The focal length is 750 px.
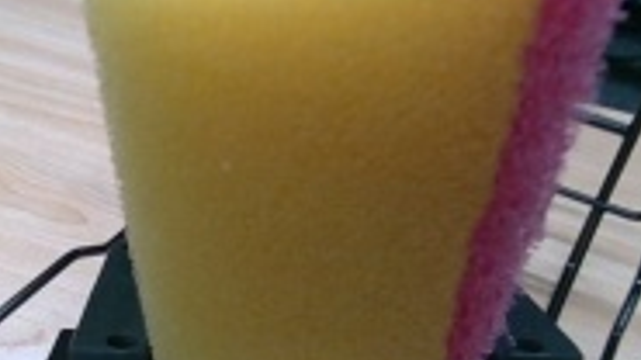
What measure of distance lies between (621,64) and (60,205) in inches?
63.47

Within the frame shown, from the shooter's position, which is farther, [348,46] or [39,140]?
[39,140]

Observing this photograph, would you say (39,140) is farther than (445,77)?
Yes

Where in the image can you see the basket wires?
(601,216)

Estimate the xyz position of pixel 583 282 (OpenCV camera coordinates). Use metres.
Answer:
(0.098, 0.039, 0.293)

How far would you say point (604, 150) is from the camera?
14.14 inches

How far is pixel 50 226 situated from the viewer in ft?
0.964

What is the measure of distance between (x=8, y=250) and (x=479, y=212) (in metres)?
0.269

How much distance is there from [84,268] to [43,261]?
0.056 ft

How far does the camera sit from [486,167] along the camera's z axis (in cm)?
4.6

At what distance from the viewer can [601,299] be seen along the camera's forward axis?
287 millimetres

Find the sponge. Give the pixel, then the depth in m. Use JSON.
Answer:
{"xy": [330, 199], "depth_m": 0.046}

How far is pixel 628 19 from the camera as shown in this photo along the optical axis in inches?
74.05

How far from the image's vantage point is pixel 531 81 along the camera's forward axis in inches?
1.65

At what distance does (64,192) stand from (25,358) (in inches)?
3.48

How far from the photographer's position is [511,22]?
4.0cm

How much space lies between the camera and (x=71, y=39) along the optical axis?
409 mm

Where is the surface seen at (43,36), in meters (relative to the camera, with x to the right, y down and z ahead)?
(-0.154, -0.080, 0.412)
